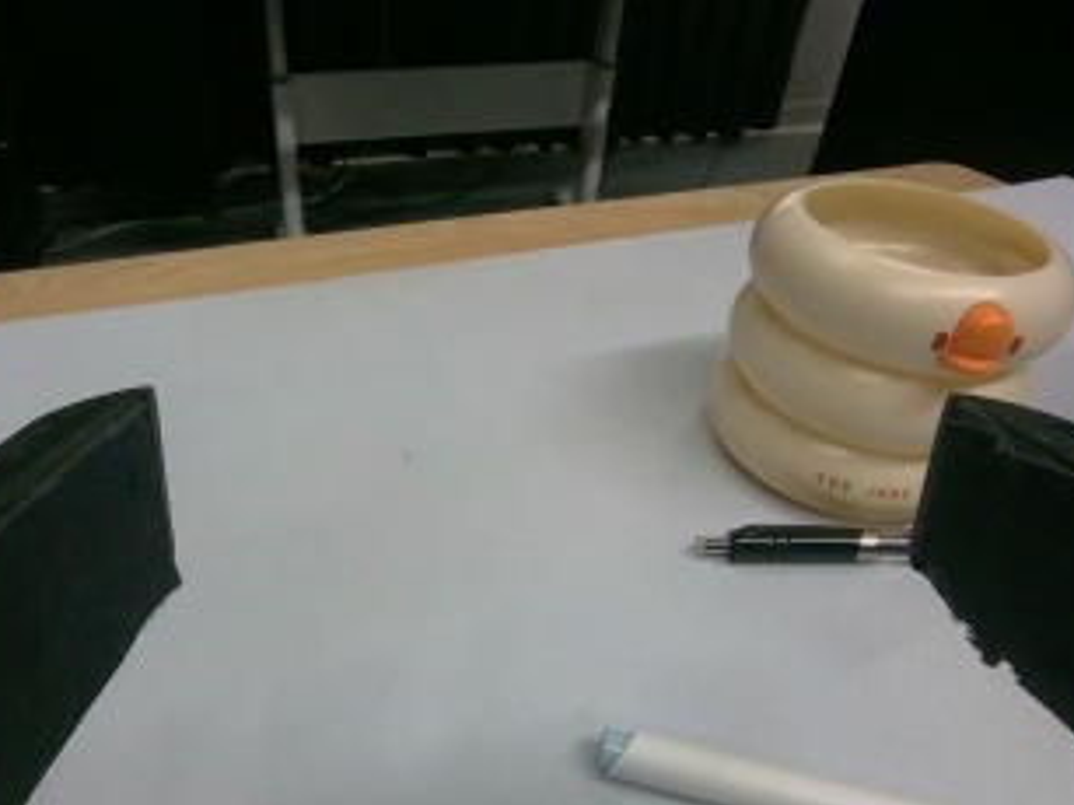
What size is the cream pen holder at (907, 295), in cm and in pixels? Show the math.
Actual span ~ 12.7 cm
Edge pixels: (846, 515), (937, 191)
Apparent span = sqrt((937 - 846)**2 + (515 - 191)**2) = 337 px
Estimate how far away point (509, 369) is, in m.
0.346
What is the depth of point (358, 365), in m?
0.344
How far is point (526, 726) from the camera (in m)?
0.209
